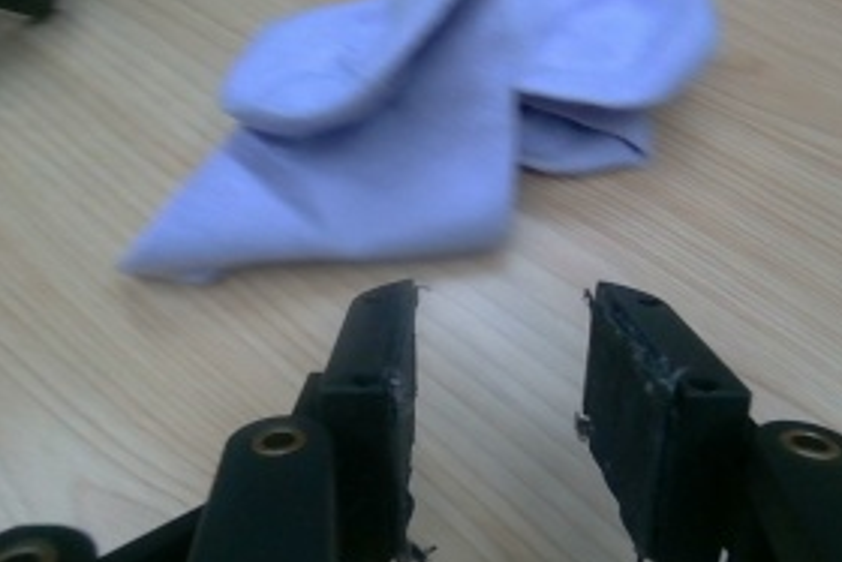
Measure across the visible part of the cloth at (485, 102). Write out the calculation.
Physical size ≈ 15.7 cm
Edges: (172, 198), (713, 33)
Size in the image = √((713 − 172)² + (198 − 33)²) = 566 px
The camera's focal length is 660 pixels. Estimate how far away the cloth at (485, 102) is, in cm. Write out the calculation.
Distance = focal length × physical size / size in the image = 660 × 15.7 / 566 = 18.3 cm
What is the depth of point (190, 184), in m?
0.179
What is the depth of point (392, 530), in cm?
7.9
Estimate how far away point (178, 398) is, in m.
0.162
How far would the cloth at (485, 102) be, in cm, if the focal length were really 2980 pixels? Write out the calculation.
Distance = focal length × physical size / size in the image = 2980 × 15.7 / 566 = 82.7 cm
